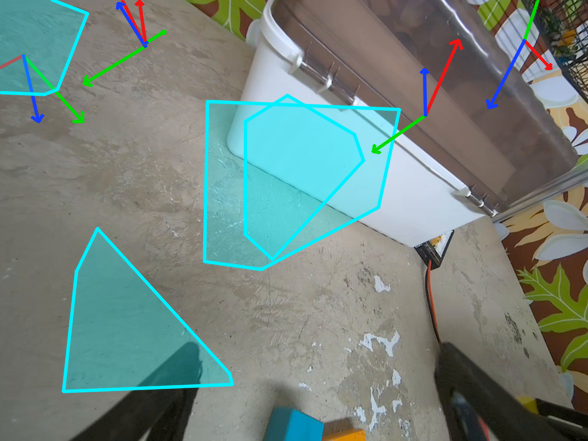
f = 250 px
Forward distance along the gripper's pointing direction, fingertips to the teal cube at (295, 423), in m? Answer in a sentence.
The teal cube at (295, 423) is 0.031 metres ahead.

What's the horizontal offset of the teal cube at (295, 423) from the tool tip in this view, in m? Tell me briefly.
Best guess: 0.015 metres to the left.

